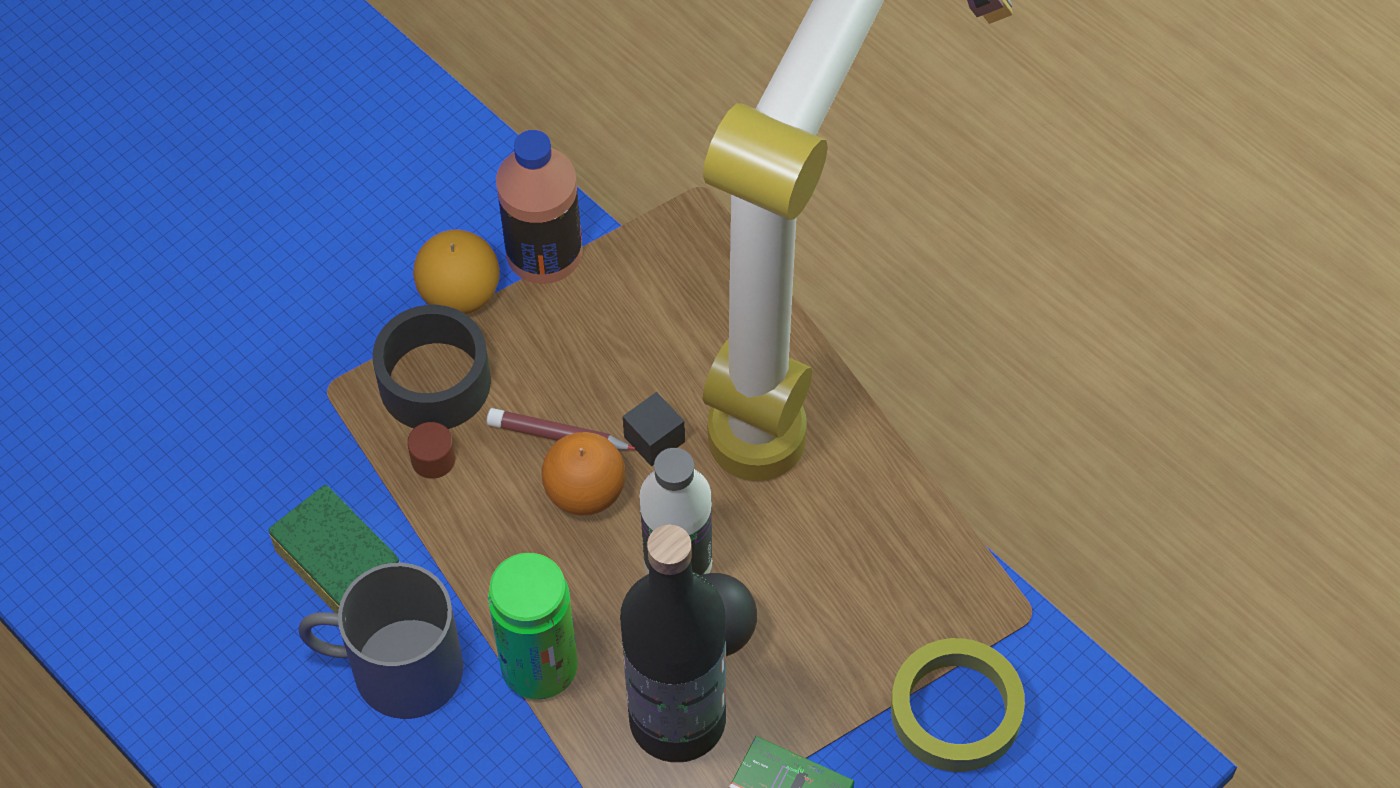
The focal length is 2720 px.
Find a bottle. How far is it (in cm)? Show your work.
Pixel: (674, 653)
Edge pixels: (622, 646), (725, 641)
Size in the image = sqrt((725 - 622)^2 + (646 - 641)^2) = 103 px
Physical size ≈ 7.4 cm
Depth = focal length * physical size / size in the image = 2720 * 7.4 / 103 = 195.4 cm
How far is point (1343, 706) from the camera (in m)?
3.122
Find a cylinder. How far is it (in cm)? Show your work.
Pixel: (431, 450)
Edge pixels: (426, 422), (437, 477)
Size in the image = sqrt((437 - 426)^2 + (477 - 422)^2) = 56 px
Physical size ≈ 4.6 cm
Depth = focal length * physical size / size in the image = 2720 * 4.6 / 56 = 223.4 cm
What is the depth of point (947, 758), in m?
2.078
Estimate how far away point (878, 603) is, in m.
2.170
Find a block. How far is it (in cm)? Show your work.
Pixel: (653, 428)
Edge pixels: (632, 444), (676, 412)
Size in the image = sqrt((676 - 632)^2 + (444 - 412)^2) = 54 px
Physical size ≈ 4.5 cm
Depth = focal length * physical size / size in the image = 2720 * 4.5 / 54 = 226.7 cm
